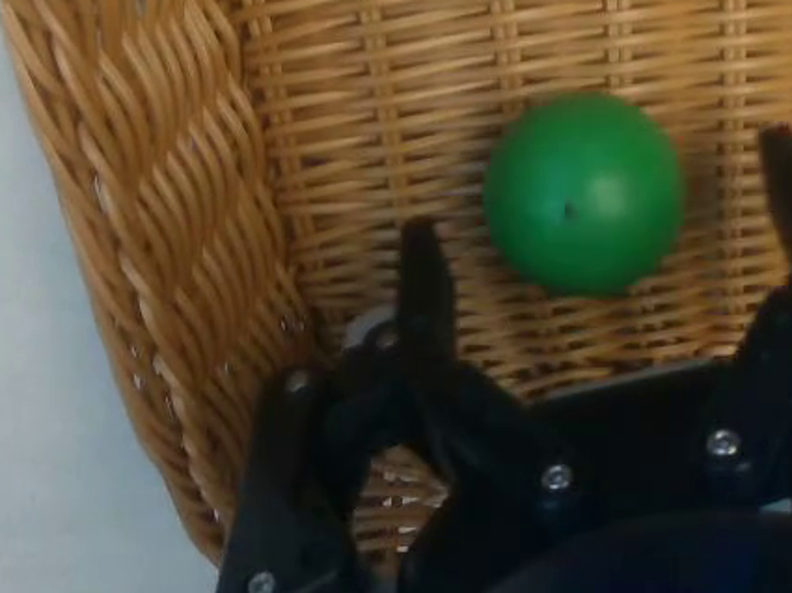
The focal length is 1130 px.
How broad is the ball at x=584, y=193?
Probably around 1.8 inches.
How far is the ball at x=584, y=193 from me, looking through this camera?
I'd estimate 9.8 inches.
